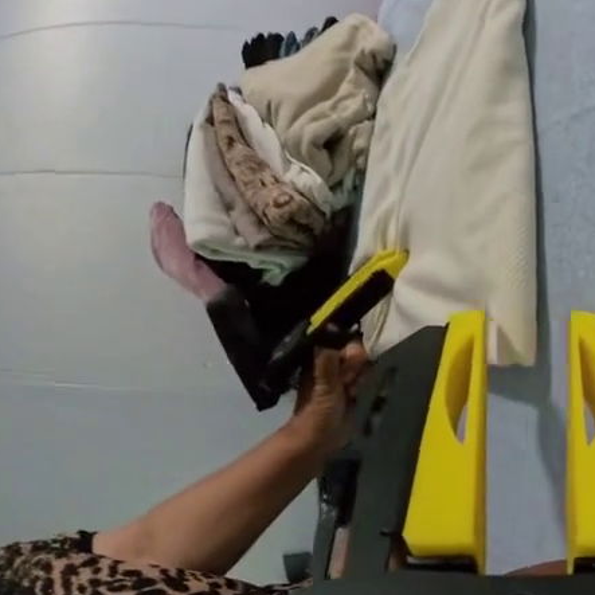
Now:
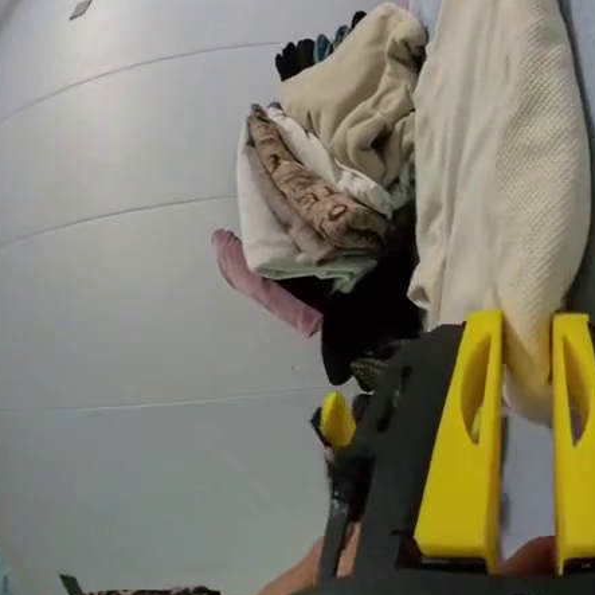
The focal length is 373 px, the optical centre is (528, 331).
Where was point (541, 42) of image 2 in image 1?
[512, 76]
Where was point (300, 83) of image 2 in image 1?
[263, 74]
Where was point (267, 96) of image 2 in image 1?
[232, 78]
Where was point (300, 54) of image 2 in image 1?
[267, 46]
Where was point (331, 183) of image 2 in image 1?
[278, 173]
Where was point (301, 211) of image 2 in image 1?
[246, 195]
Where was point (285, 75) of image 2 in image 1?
[249, 64]
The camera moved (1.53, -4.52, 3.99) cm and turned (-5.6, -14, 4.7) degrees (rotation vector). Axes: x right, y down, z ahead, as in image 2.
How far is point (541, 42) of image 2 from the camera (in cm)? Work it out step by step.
Same point in image 1: (512, 76)
Lens distortion: too large to triangulate
Depth ≈ 15.3 cm
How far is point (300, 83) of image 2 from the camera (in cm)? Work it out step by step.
Same point in image 1: (263, 74)
Lens distortion: too large to triangulate
Depth ≈ 55.1 cm
